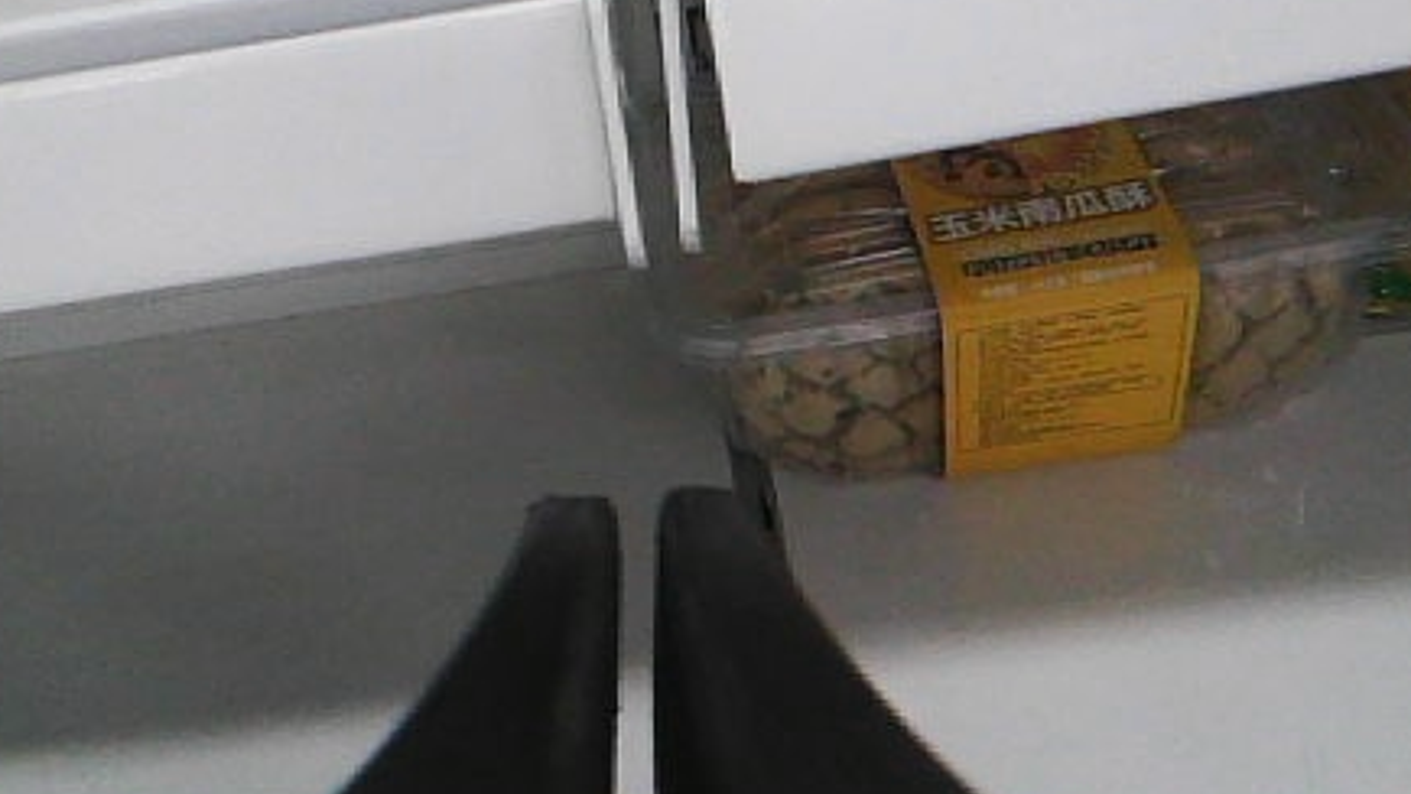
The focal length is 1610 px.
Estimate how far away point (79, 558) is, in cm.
56.9
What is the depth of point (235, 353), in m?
0.646
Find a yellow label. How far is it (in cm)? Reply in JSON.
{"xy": [1058, 248], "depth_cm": 46.7}
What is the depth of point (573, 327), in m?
0.626
